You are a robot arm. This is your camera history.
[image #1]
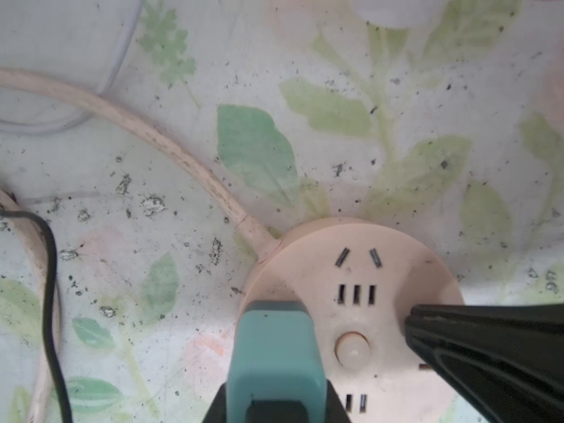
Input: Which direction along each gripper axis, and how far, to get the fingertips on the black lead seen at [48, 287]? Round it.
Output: I'd say 11 cm to the left, 1 cm up and 5 cm forward.
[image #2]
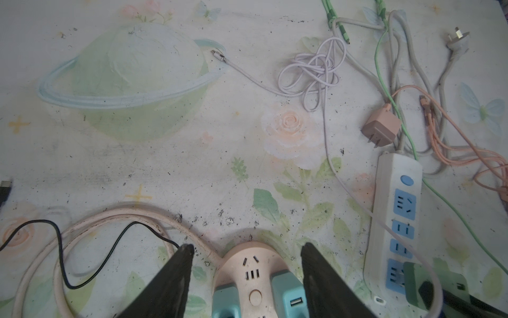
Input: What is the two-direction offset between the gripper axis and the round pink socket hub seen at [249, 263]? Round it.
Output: I'd say 0 cm to the right and 12 cm down.
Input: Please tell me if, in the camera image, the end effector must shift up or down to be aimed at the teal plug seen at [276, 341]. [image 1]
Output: Move up in the image.
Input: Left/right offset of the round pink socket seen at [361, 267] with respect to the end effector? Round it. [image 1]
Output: About 4 cm to the right.
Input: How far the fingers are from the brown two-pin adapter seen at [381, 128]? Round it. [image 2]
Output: I'd put it at 30 cm.
